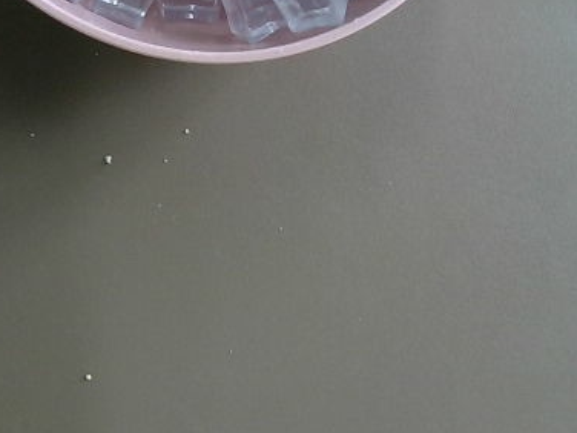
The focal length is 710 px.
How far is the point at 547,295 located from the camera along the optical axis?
0.350m

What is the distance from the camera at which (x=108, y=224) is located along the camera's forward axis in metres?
0.320

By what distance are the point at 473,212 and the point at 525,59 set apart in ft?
0.249

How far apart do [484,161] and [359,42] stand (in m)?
0.081

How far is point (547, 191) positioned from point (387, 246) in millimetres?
81

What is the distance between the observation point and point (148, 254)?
323 millimetres

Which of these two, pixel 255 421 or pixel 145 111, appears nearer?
pixel 145 111

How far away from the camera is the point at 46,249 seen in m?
0.317

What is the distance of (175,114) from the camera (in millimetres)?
318

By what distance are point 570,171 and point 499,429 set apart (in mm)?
128

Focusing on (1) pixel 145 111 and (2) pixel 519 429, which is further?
(2) pixel 519 429

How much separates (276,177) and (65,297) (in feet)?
0.364

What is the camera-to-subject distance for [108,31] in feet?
0.724

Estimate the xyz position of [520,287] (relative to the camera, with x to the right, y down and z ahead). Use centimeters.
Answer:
(11.1, 3.4, 34.8)

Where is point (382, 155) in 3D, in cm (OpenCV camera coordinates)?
(4.4, -2.8, 33.2)

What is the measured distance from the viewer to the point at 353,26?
227 millimetres

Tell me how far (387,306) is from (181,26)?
0.529 ft

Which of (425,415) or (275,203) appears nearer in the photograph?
(275,203)

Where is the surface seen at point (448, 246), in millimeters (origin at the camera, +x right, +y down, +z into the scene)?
(75, 14, 341)

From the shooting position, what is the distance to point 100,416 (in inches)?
12.98

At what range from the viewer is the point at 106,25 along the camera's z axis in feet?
0.767
